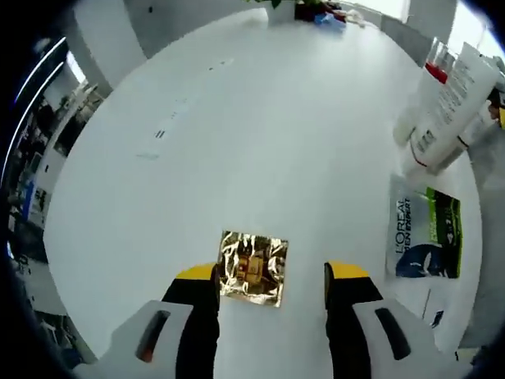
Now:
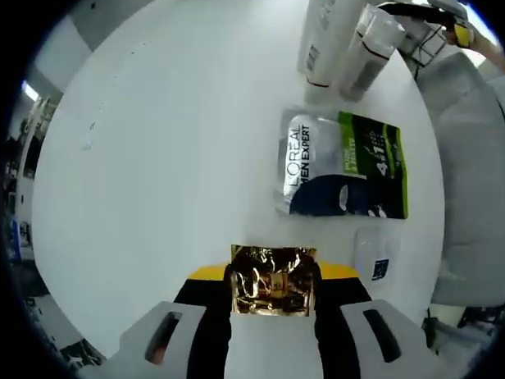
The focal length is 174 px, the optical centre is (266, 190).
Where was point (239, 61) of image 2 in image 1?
[347, 119]
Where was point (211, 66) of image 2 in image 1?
[320, 116]
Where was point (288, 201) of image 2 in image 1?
[395, 265]
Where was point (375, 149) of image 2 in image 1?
[447, 221]
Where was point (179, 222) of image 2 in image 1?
[293, 280]
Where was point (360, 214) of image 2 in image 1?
[433, 275]
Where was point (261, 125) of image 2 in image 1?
[377, 194]
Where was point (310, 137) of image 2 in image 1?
[410, 210]
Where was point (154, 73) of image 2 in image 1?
[251, 102]
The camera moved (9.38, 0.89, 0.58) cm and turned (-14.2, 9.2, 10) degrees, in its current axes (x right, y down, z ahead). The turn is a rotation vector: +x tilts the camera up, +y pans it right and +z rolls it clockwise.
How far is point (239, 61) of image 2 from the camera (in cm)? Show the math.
Same point in image 1: (347, 119)
Lens distortion: too large to triangulate
Estimated depth ≈ 18.6 cm
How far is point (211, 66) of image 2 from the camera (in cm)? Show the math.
Same point in image 1: (320, 116)
Lens distortion: too large to triangulate
Estimated depth ≈ 18.4 cm
